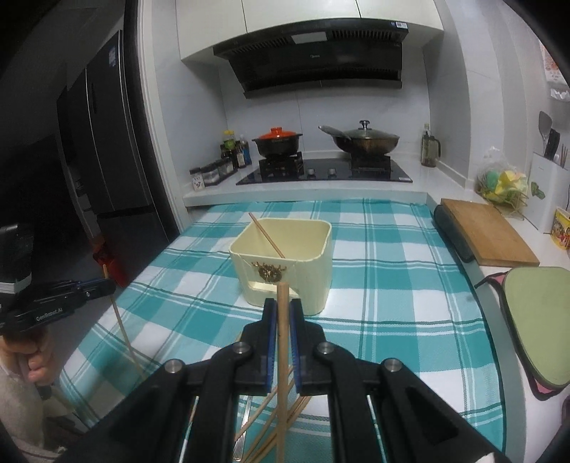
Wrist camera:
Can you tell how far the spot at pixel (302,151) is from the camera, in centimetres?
In this image, the depth of the spot at pixel (302,151) is roughly 124.4 cm.
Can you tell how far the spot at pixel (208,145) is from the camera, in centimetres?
In this image, the depth of the spot at pixel (208,145) is roughly 108.8 cm.
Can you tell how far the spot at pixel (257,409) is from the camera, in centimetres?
In this image, the depth of the spot at pixel (257,409) is roughly 23.4 cm.
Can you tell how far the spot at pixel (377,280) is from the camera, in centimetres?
In this image, the depth of the spot at pixel (377,280) is roughly 41.4 cm.
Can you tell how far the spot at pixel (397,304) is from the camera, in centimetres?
In this image, the depth of the spot at pixel (397,304) is roughly 35.3 cm.
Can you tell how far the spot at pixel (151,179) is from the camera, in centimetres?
In this image, the depth of the spot at pixel (151,179) is roughly 84.3 cm.
